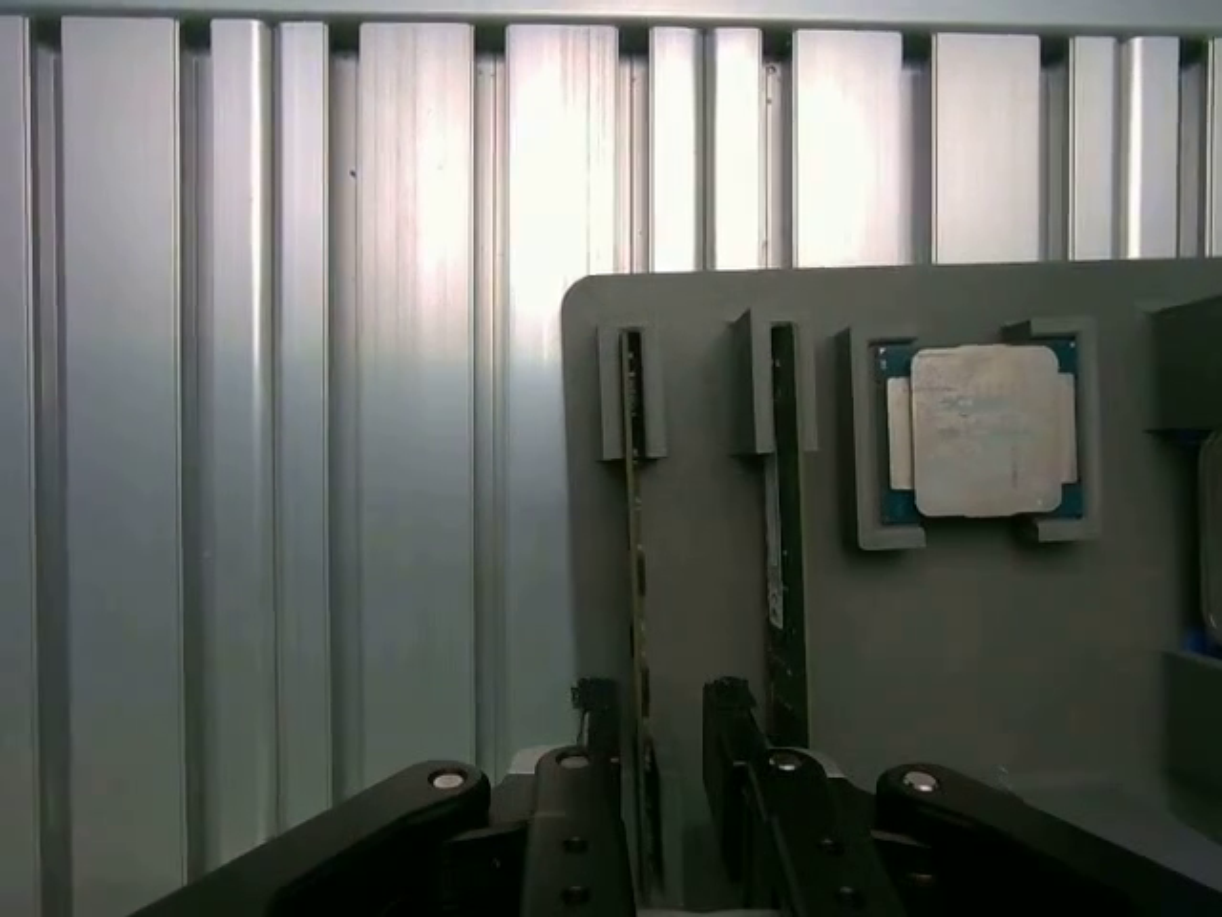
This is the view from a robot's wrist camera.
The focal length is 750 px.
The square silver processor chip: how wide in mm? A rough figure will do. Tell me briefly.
39 mm wide.
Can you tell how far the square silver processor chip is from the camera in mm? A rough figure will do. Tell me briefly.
Roughly 188 mm.
